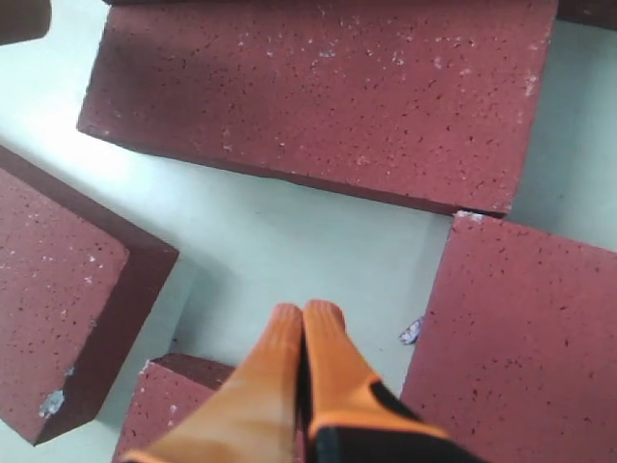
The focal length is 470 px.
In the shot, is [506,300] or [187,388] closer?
[506,300]

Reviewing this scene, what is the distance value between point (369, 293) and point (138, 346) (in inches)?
6.00

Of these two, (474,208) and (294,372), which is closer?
(294,372)

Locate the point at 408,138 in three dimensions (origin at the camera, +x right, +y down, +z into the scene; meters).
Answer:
(0.048, -0.035, 0.227)

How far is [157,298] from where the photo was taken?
30.6cm

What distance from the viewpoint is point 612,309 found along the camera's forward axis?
197 millimetres

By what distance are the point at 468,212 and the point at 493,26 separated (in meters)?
0.09

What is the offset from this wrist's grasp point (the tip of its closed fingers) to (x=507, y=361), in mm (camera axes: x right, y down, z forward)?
(86, 32, 84)

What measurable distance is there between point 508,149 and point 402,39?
7.4 centimetres

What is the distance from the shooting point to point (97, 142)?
1.094 feet

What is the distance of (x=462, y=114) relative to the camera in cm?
22.2

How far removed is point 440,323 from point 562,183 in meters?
0.11

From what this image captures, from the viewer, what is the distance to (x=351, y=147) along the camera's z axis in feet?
0.77

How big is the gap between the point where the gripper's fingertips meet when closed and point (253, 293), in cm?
17.3

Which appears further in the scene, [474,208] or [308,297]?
[308,297]

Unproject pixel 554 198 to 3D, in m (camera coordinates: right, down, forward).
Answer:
(0.130, -0.007, 0.252)

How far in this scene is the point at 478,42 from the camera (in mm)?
224

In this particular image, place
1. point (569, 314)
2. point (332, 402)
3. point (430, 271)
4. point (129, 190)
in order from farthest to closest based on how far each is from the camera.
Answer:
1. point (129, 190)
2. point (430, 271)
3. point (569, 314)
4. point (332, 402)

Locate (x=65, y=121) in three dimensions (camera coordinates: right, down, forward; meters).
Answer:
(-0.173, -0.065, 0.343)

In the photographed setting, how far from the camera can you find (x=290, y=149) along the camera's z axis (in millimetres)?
241

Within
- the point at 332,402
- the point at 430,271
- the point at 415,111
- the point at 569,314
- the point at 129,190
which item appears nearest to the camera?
the point at 332,402

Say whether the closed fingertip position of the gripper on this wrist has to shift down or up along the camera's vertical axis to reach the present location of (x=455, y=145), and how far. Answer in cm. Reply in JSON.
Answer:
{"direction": "up", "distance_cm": 6.3}

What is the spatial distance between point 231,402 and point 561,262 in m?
0.18

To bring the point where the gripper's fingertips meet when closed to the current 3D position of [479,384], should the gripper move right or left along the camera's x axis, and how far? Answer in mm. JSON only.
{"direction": "right", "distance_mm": 75}

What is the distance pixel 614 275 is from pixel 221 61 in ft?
0.70

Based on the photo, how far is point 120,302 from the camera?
26.9 cm

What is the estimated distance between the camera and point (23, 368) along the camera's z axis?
0.27 meters
